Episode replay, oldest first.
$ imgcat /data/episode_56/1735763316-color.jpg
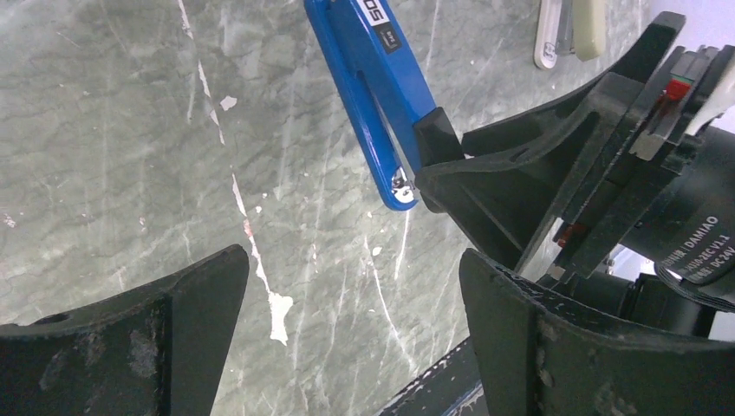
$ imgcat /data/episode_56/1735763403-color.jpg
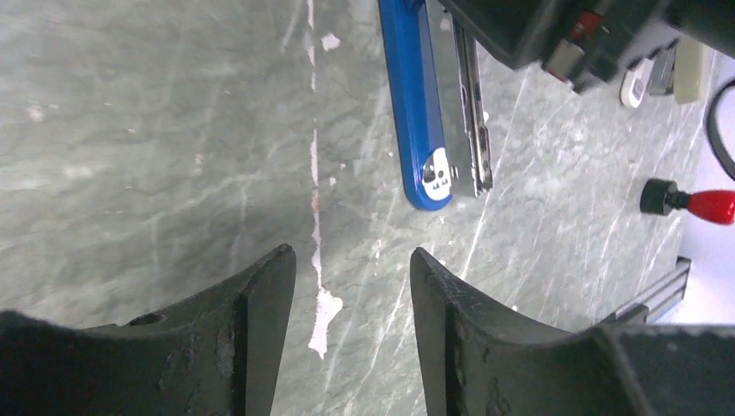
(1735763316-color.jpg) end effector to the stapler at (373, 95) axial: 4 in.
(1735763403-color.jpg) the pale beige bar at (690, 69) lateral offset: 10 in right.
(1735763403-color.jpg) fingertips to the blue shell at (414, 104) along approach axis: 3 in.
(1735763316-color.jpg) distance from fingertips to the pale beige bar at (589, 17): 12 in.
